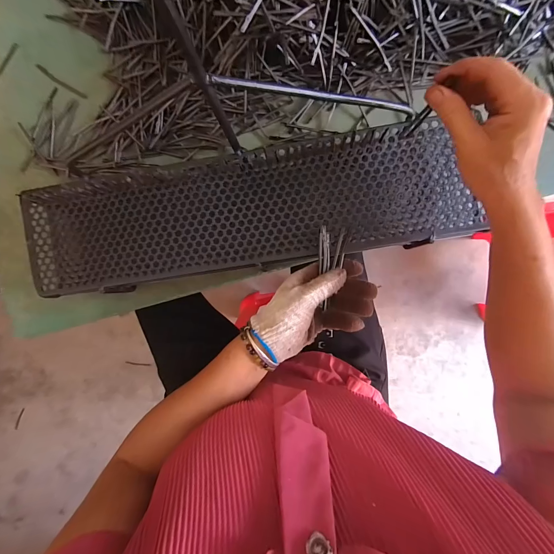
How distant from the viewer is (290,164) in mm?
359

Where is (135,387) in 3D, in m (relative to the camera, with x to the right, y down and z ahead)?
(-0.572, 0.445, 1.148)

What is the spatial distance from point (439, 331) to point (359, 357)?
0.720 meters

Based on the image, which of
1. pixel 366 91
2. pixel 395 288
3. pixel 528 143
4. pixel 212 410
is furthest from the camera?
pixel 395 288

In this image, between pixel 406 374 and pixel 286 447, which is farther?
pixel 406 374

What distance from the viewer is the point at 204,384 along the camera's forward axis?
31.2 cm

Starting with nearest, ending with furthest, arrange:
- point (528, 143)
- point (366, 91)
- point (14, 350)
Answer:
1. point (528, 143)
2. point (366, 91)
3. point (14, 350)

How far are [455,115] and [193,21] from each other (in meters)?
0.378

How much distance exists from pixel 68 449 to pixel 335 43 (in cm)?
158.1

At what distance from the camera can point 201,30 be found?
40.1 centimetres

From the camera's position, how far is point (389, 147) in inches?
13.71

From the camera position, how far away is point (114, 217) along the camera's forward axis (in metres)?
0.377

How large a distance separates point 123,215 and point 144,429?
0.262 m

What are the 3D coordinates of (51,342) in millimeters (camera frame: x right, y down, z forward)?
(-931, 269, 1176)

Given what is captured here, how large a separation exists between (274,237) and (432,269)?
2.756 feet

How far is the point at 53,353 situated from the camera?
3.844ft

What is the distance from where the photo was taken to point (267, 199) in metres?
0.363

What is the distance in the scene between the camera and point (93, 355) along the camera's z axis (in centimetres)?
110.5

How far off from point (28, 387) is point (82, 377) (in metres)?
0.244

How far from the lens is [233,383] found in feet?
1.028

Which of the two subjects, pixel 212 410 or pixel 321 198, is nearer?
pixel 212 410

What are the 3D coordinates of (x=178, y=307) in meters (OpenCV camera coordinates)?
(-0.214, 0.066, 0.618)

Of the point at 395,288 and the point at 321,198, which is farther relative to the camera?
the point at 395,288
